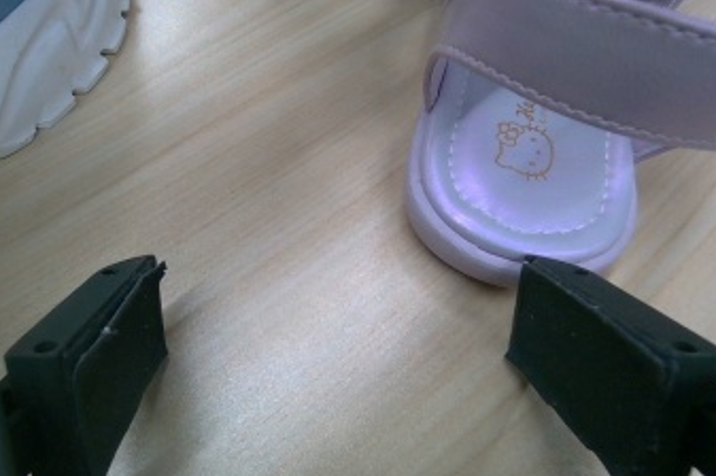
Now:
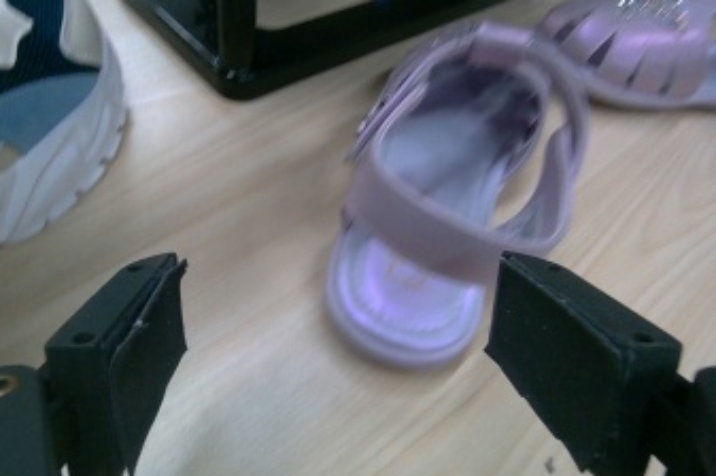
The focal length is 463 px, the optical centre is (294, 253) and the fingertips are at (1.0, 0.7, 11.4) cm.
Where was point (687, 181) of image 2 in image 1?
out of view
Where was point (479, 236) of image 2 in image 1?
[699, 28]
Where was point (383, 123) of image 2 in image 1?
out of view
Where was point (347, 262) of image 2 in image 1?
[436, 150]
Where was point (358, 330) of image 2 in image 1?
[459, 239]
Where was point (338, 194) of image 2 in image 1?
[411, 74]
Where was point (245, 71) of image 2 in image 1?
out of view
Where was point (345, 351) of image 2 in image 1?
[441, 270]
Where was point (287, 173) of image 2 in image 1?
[341, 53]
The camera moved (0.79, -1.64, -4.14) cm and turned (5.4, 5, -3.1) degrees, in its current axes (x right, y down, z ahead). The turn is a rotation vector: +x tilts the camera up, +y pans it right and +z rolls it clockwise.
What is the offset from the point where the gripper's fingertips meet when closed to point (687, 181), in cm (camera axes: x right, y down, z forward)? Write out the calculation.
In image 1: out of view, so can't triangulate
Estimated depth ≈ 22.4 cm
Right of the camera ≈ 19.3 cm
Down from the camera ≈ -3.5 cm
Offset = (right, down, depth) - fingertips = (19.3, -3.5, 22.4) - (1.0, 0.7, 11.4) = (18.3, -4.2, 11.0) cm
Between the fingers? no
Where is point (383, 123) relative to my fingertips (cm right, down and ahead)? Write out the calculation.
In image 1: out of view, so can't triangulate
Estimated depth ≈ 15.2 cm
Right of the camera = (x - centre x) × depth / focal length = (383 - 294) × 15.2 / 463 = 2.9 cm
Down from the camera = (y - centre y) × depth / focal length = (123 - 253) × 15.2 / 463 = -4.3 cm
Offset = (right, down, depth) - fingertips = (2.9, -4.3, 15.2) - (1.0, 0.7, 11.4) = (1.9, -5.0, 3.8) cm
Between the fingers? no
